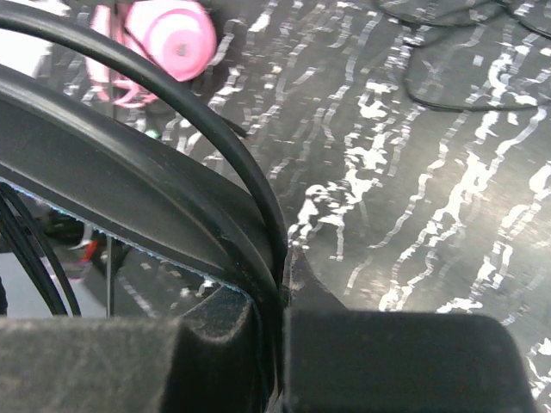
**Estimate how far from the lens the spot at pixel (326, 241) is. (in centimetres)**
It's about 43.1 centimetres away.

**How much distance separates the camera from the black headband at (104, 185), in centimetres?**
About 8.6 centimetres.

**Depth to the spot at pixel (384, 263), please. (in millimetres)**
It's 400 millimetres away.

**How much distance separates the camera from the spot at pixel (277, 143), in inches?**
Close to 18.3 inches.

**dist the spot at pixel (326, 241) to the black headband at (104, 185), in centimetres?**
Approximately 36.2 centimetres.

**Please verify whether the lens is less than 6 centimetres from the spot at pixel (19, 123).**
no

